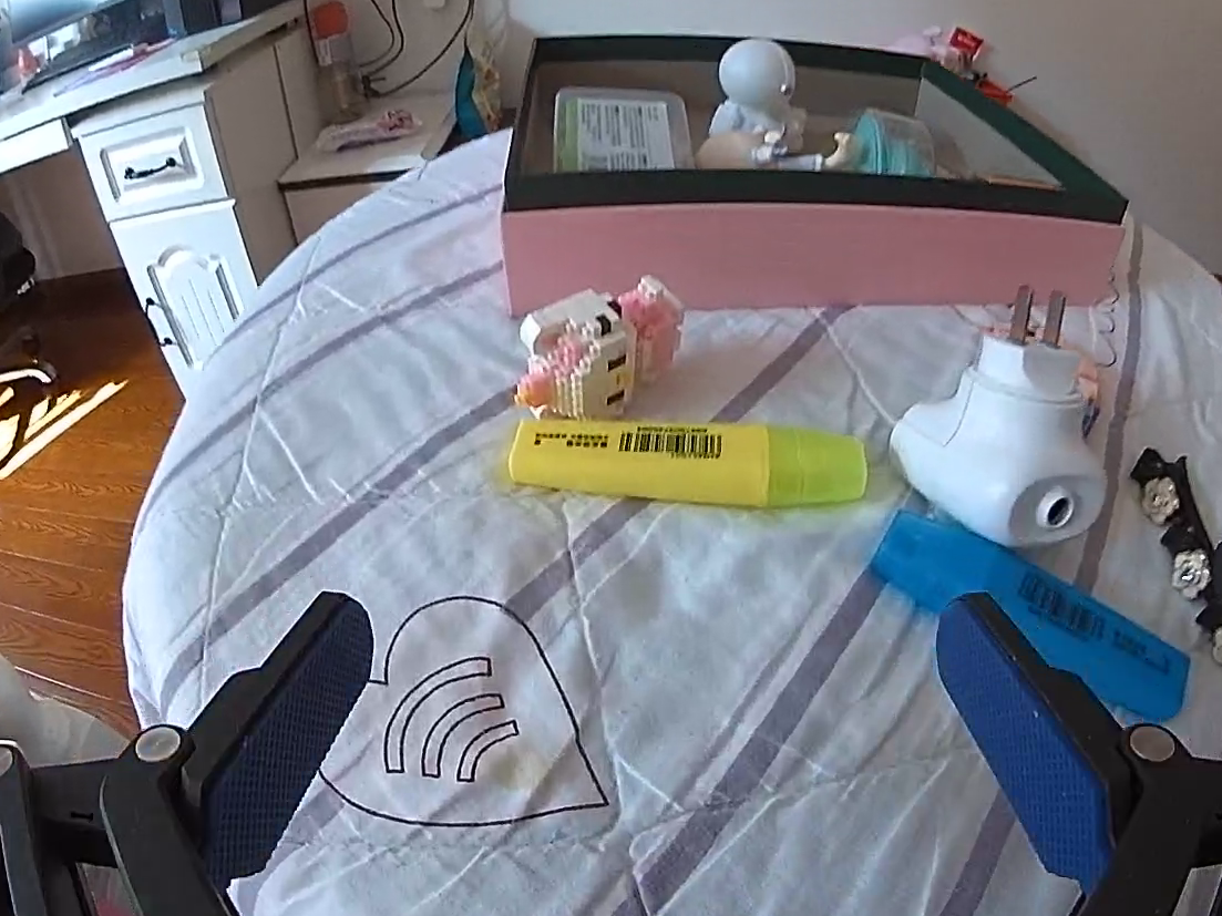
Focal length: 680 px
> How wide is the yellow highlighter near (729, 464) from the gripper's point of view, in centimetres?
About 2.2 cm.
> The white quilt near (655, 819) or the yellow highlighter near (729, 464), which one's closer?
The white quilt.
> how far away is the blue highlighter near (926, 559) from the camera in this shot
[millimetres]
About 161 mm.
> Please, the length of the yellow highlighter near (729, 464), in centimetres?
About 10.2 cm.
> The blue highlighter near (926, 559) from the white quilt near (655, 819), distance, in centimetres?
About 9.2 cm.
